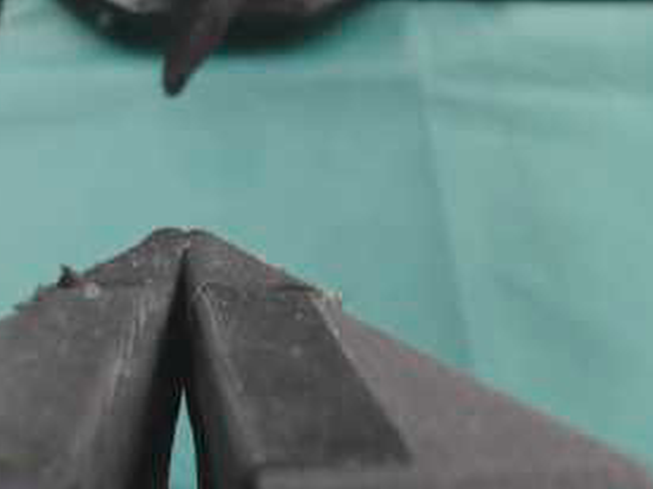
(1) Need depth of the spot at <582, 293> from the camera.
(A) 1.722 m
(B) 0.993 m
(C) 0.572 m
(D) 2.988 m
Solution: C
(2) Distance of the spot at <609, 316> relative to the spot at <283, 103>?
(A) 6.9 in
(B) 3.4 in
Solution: A
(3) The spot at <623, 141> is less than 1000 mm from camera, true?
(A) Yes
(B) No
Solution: A
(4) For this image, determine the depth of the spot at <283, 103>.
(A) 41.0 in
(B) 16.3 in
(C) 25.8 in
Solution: C
